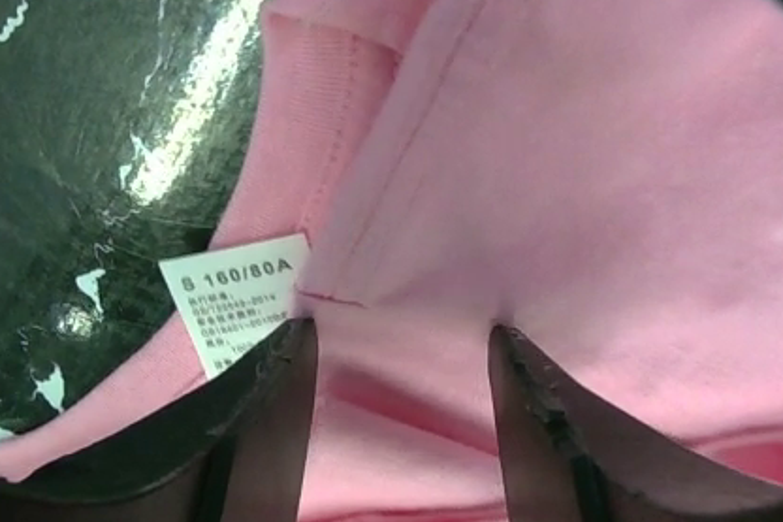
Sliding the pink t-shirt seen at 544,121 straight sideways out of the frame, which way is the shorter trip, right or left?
right
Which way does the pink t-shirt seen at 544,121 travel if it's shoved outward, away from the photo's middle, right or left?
right
